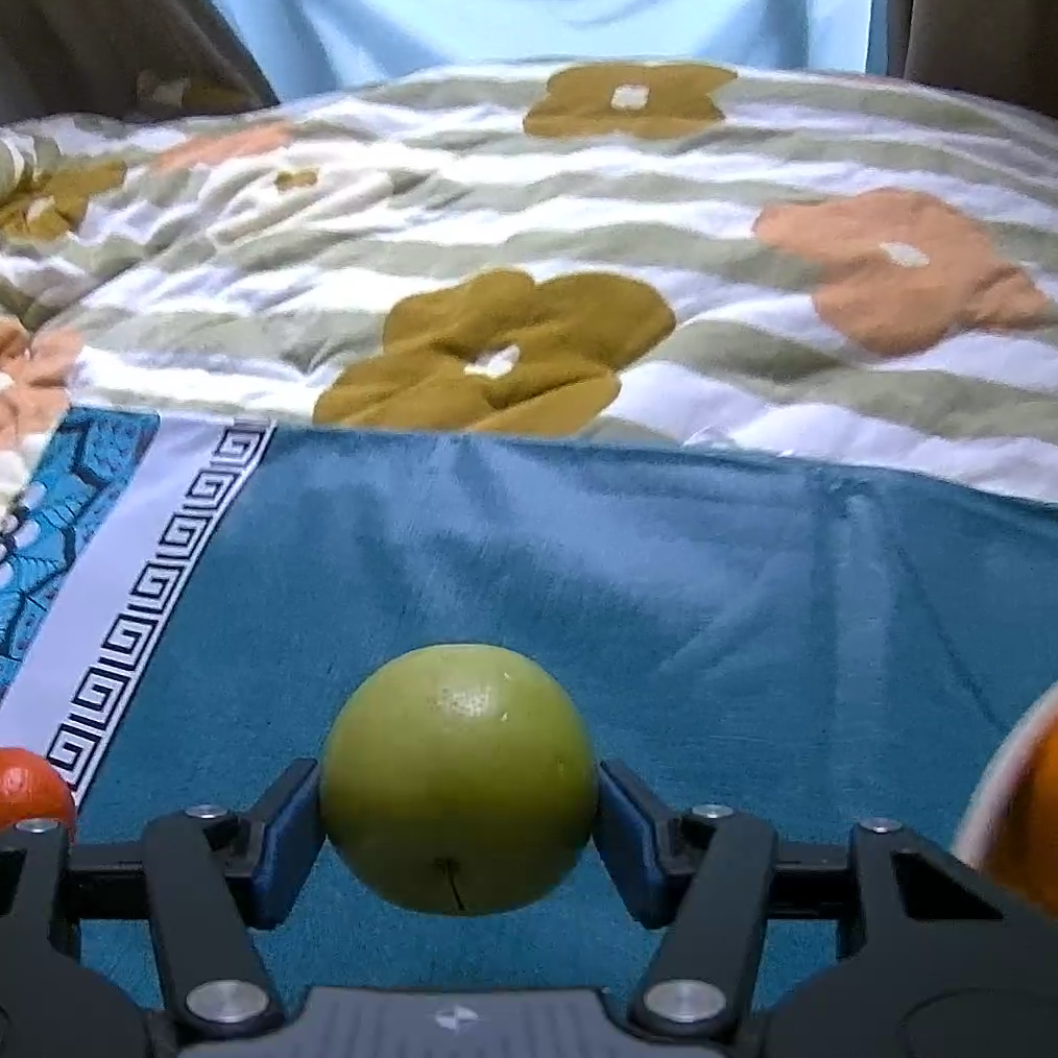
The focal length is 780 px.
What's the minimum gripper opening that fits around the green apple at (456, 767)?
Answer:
44 millimetres
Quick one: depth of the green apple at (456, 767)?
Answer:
114 millimetres
